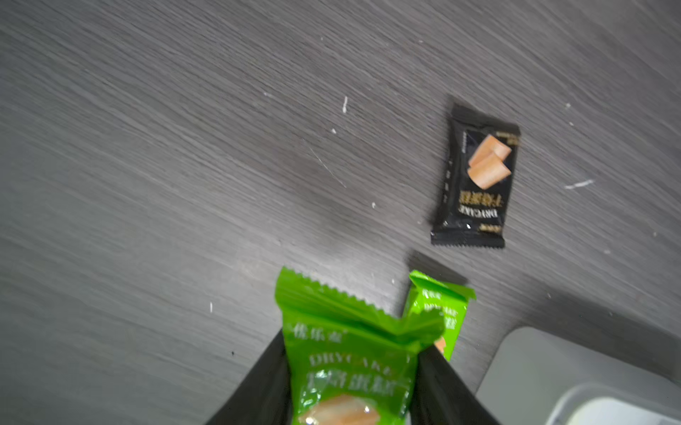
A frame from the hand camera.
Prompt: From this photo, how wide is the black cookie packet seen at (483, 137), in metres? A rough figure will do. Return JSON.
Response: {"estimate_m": 0.05}

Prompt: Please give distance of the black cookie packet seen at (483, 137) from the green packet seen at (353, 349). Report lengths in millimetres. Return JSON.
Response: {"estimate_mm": 151}

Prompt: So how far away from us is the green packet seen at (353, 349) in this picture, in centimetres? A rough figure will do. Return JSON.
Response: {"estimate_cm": 7}

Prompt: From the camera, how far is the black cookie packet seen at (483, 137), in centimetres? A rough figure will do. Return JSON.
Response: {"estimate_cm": 16}

